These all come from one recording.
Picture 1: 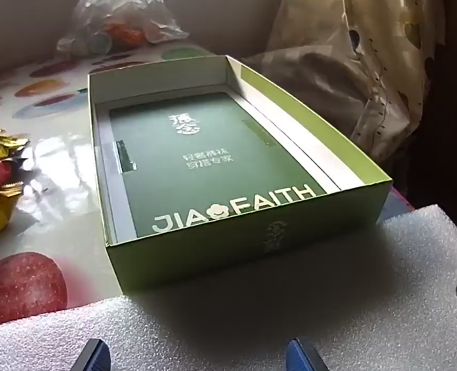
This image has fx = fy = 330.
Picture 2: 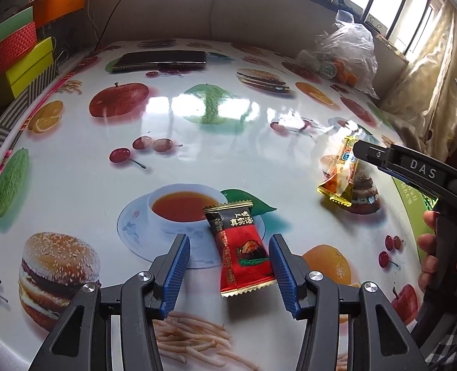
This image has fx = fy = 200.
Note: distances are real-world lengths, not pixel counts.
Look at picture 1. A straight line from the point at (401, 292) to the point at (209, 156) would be 15.4 cm long.
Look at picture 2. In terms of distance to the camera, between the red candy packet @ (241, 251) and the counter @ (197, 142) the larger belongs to the counter.
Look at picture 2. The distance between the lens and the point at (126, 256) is 11.5 cm.
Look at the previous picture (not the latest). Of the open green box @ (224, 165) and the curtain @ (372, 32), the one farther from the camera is the curtain.
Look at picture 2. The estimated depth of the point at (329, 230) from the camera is 15.6 cm.
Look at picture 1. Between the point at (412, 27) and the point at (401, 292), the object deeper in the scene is the point at (412, 27).
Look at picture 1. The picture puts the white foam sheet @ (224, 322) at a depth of 12.5 cm.
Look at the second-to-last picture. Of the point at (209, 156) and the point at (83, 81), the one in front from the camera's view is the point at (209, 156).
